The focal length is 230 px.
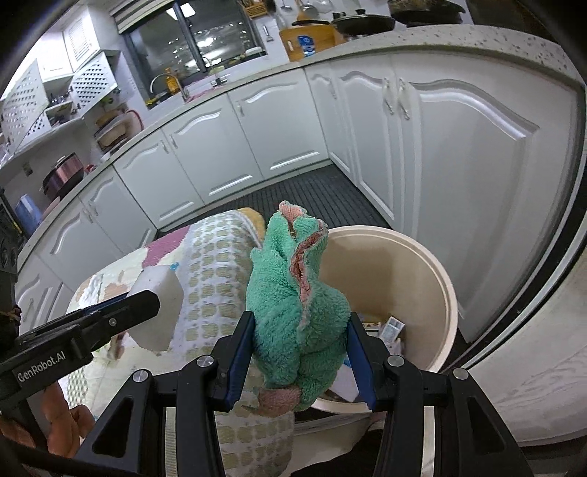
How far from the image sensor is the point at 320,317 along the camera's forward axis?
95mm

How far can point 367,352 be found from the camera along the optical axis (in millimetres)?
82

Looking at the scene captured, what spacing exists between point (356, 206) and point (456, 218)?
684mm

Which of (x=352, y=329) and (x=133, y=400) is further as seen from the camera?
(x=352, y=329)

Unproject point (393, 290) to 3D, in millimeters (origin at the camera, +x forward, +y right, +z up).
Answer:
(379, 177, -54)

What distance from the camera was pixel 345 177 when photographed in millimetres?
1291

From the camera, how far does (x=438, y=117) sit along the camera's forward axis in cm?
32.0

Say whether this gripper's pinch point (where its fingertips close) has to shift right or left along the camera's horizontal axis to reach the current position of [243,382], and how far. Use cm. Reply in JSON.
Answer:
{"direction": "left", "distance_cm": 2.2}

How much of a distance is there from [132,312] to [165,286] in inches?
1.50

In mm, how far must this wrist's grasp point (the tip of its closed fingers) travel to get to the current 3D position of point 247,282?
167

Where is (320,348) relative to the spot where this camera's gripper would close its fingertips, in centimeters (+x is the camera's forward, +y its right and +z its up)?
(-3.2, 1.0, -0.3)

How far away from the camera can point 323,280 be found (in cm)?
40.2

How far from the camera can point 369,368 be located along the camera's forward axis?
0.240 ft

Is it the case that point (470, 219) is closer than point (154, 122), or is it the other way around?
point (470, 219)

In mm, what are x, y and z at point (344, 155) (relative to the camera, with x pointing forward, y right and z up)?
(1093, 259, 557)

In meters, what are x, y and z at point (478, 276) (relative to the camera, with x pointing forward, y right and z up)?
(0.387, 0.414, -0.037)

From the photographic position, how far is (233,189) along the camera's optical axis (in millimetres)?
1448

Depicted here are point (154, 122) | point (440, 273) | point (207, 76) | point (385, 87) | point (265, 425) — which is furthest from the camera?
point (154, 122)

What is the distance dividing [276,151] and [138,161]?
0.93 metres

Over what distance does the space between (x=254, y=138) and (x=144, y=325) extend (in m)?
1.38

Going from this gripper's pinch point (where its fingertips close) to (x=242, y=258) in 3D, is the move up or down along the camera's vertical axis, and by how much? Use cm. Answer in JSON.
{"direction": "up", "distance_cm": 3.9}

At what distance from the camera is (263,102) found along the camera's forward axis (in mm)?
1080

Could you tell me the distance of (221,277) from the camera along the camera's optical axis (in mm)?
259

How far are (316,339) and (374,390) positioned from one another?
36 millimetres

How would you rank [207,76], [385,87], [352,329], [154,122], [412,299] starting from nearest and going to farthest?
[352,329] → [412,299] → [385,87] → [207,76] → [154,122]

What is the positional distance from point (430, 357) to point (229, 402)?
256 millimetres

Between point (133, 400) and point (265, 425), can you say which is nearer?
point (133, 400)
